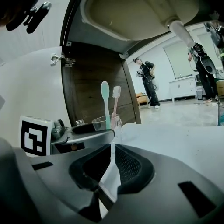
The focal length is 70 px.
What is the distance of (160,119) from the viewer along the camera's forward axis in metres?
0.911

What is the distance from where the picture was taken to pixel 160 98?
278.5cm

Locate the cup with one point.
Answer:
(106, 123)

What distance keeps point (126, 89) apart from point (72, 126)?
38.1cm

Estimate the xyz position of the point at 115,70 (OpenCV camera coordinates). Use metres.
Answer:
(0.024, -0.269, 0.384)

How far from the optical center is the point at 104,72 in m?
0.334

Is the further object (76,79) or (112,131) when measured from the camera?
(76,79)

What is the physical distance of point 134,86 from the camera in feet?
12.328

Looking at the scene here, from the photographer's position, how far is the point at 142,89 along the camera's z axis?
3.417 m

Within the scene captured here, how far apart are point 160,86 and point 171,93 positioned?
83.7 cm

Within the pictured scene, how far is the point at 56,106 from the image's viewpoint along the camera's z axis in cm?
18.5

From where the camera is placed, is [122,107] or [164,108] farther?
[164,108]

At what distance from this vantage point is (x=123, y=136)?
26.6cm

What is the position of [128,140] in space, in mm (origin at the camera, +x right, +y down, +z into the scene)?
(60, 104, 229)

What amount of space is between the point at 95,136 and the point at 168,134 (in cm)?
23.3

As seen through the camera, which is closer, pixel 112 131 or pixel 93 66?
pixel 112 131

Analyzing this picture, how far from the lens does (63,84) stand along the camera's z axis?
0.711ft

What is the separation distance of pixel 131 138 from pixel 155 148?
9.7 centimetres
